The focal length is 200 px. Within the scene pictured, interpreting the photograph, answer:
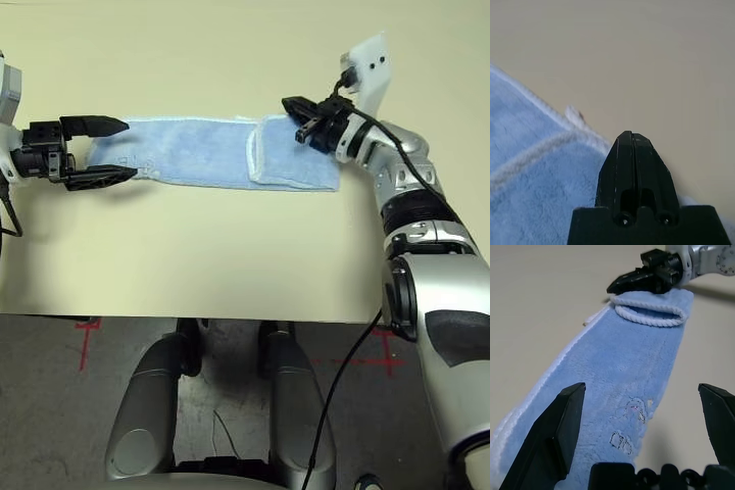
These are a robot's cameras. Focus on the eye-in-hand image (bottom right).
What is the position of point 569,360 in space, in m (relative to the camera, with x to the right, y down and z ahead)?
(-0.043, -0.007, 0.206)

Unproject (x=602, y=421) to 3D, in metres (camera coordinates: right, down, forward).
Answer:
(-0.008, 0.044, 0.167)

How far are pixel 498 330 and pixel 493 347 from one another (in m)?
0.031

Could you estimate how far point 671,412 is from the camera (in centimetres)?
18.5

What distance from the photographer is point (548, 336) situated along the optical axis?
0.791 ft

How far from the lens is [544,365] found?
209 millimetres

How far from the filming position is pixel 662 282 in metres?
0.301

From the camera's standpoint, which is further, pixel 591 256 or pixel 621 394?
pixel 591 256

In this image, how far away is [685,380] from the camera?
8.28 inches

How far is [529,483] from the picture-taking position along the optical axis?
2.48 inches

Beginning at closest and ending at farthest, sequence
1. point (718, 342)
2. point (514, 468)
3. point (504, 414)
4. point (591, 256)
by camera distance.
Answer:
1. point (514, 468)
2. point (504, 414)
3. point (718, 342)
4. point (591, 256)

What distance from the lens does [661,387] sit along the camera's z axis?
0.654 feet

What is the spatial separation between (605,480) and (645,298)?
0.269 meters

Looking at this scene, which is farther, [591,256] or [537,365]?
[591,256]

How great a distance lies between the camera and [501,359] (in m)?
0.213

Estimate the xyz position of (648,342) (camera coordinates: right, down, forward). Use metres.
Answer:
(0.042, -0.029, 0.238)

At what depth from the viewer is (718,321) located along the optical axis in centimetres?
29.4

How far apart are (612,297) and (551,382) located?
165 millimetres

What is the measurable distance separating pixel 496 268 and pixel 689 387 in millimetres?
374

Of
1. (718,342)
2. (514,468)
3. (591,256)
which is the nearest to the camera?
(514,468)

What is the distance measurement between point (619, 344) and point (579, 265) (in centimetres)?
24.3

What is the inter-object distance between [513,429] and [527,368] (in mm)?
71

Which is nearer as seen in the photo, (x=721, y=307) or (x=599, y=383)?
(x=599, y=383)
